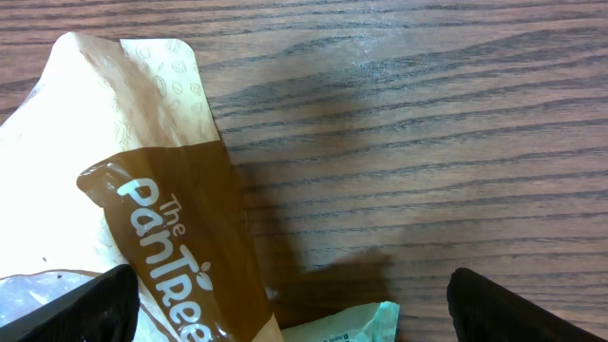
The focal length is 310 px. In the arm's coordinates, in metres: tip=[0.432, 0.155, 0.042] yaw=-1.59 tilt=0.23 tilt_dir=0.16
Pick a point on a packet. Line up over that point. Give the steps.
Packet: pixel (121, 196)
Where the gripper would land: (306, 225)
Offset right in the picture ≈ -0.053 m
Offset up in the picture ≈ 0.027 m
Picture right, in the arm's axes = (cos(yaw), sin(yaw)) = (cos(-1.59), sin(-1.59)) = (-0.019, -1.000)
Picture up, in the arm's axes = (-sin(yaw), cos(yaw)) = (1.000, -0.019)
Move = offset right × picture right + offset up × picture up = -0.053 × (-0.019, -1.000) + 0.027 × (1.000, -0.019) = (0.028, 0.052) m
Target = tip + move = (0.432, 0.155) + (0.028, 0.052) = (0.460, 0.207) m
Distance to move = √(0.028² + 0.052²) = 0.059 m
Lined up to begin with (within 0.02 m)? 0.059 ≥ 0.02, so no
